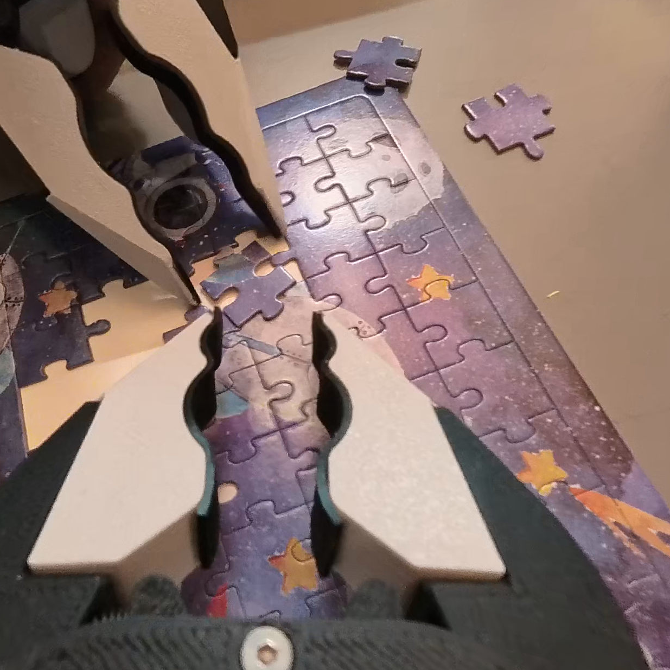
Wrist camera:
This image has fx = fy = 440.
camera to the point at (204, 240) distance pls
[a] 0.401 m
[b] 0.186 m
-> b
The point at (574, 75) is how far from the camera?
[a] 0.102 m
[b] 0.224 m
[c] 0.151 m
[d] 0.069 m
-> b
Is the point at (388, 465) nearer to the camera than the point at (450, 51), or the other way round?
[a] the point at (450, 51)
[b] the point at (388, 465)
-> b
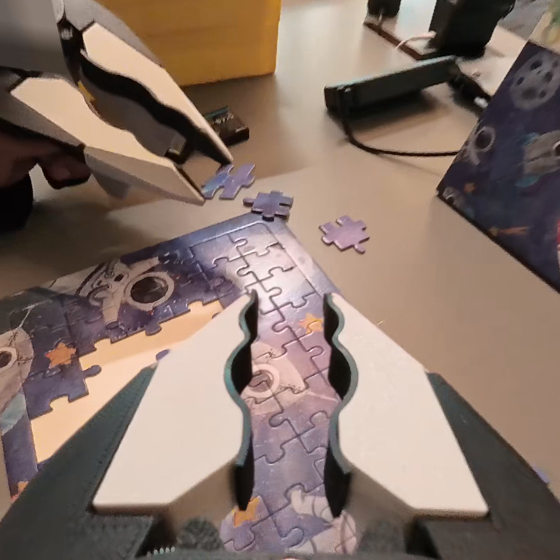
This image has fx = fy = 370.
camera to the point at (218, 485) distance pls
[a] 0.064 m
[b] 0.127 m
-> a
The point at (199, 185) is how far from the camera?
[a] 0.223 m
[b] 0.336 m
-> b
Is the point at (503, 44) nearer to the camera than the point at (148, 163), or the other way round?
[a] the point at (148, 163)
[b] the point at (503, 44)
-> a
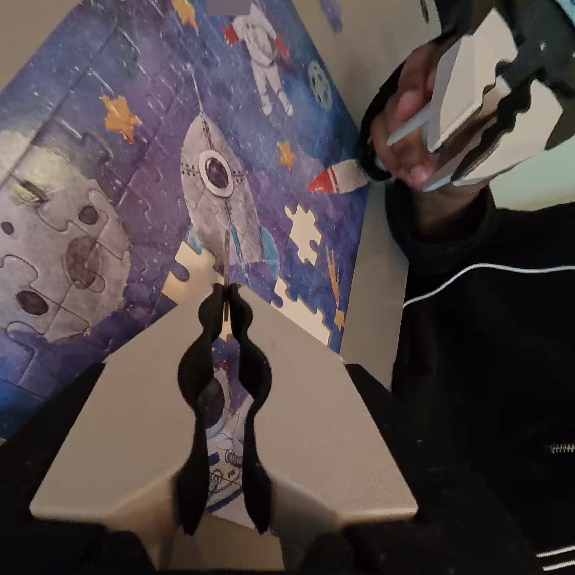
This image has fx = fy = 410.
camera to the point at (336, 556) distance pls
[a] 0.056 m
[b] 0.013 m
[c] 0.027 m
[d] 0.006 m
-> a
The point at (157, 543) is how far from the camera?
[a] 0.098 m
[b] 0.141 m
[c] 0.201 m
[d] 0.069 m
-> d
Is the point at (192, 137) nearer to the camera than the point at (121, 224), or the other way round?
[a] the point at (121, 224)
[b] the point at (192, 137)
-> a
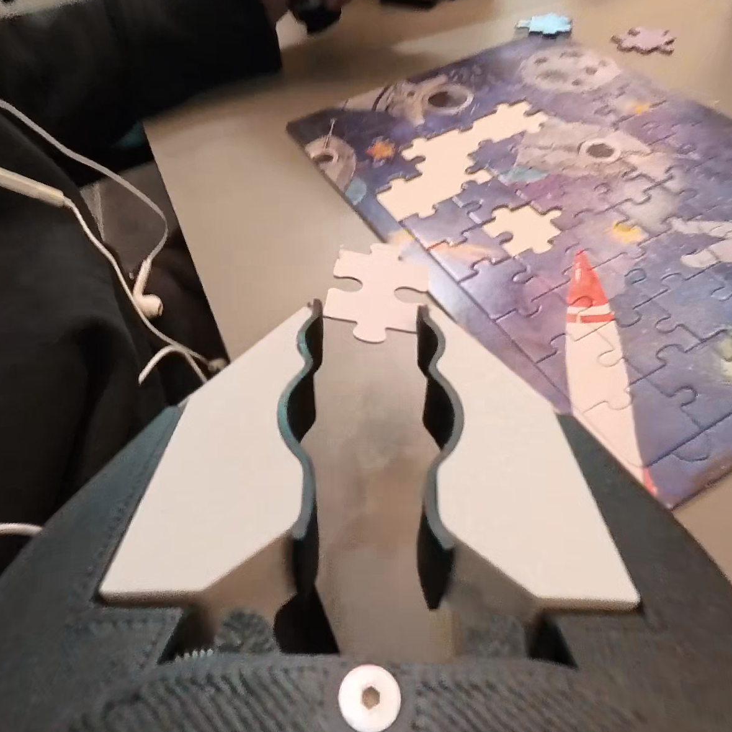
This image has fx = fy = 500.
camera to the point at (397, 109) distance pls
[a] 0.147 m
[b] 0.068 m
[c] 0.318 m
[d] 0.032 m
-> c
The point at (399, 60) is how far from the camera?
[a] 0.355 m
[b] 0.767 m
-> a
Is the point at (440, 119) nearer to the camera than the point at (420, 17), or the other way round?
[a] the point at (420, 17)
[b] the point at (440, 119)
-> b
